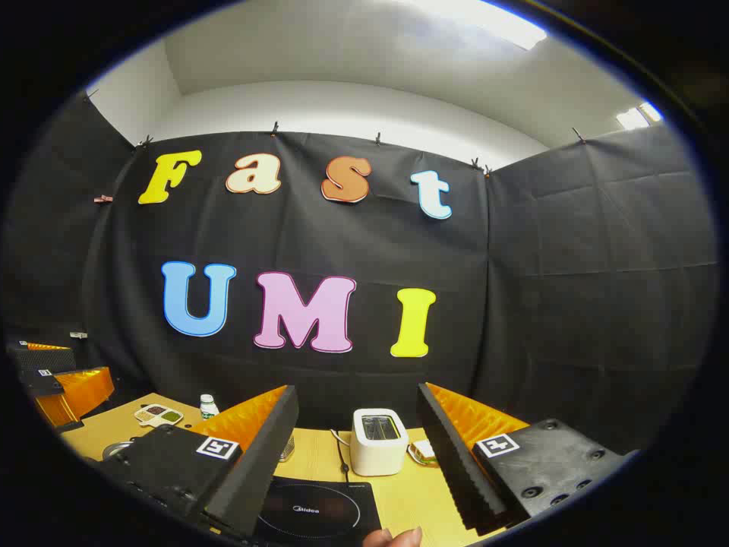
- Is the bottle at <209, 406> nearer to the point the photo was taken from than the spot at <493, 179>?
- yes
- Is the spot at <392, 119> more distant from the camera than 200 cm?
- no
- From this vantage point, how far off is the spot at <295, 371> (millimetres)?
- Seen from the camera, the spot at <295, 371> lies at a depth of 826 mm.
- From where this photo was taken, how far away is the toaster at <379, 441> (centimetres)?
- The camera is separated from the toaster at <379, 441> by 43.8 cm.
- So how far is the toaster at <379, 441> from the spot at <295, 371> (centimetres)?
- The Euclidean distance from the toaster at <379, 441> to the spot at <295, 371> measures 48.8 cm.
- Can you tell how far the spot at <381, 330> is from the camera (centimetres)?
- From the viewpoint of this photo, the spot at <381, 330> is 91.5 cm away.
